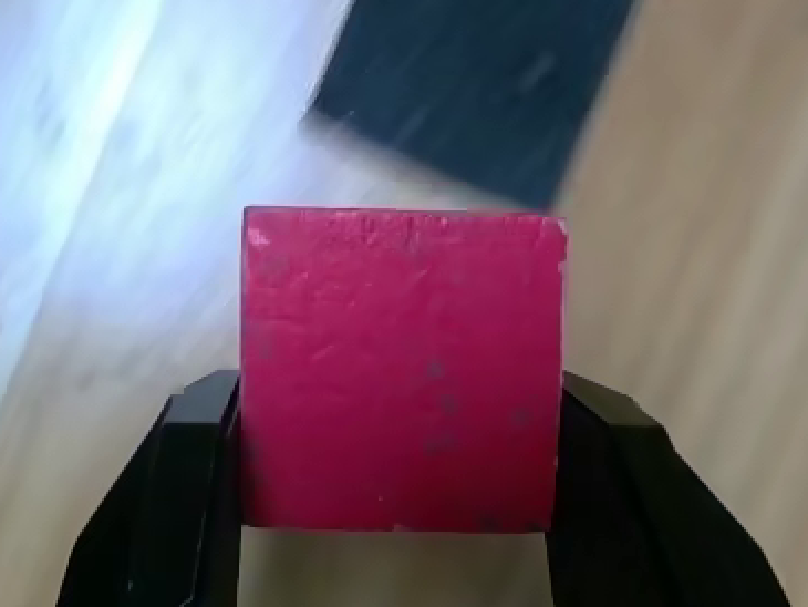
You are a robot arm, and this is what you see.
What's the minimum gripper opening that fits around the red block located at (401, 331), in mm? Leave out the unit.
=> 40
